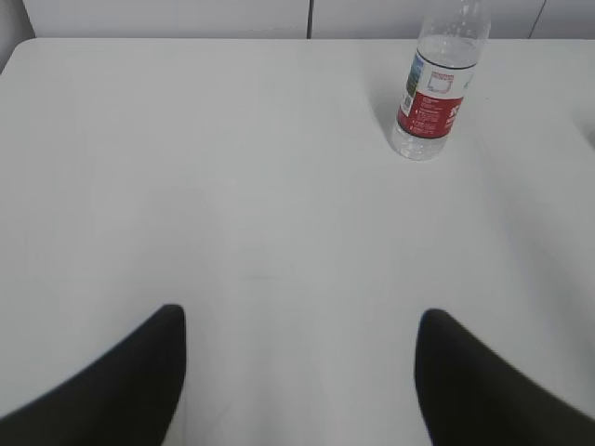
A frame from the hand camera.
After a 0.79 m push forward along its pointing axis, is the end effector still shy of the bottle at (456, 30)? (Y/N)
N
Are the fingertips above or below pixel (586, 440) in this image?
above
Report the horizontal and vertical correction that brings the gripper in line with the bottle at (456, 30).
0.137 m right, then 0.073 m up
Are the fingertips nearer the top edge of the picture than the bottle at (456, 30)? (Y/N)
N
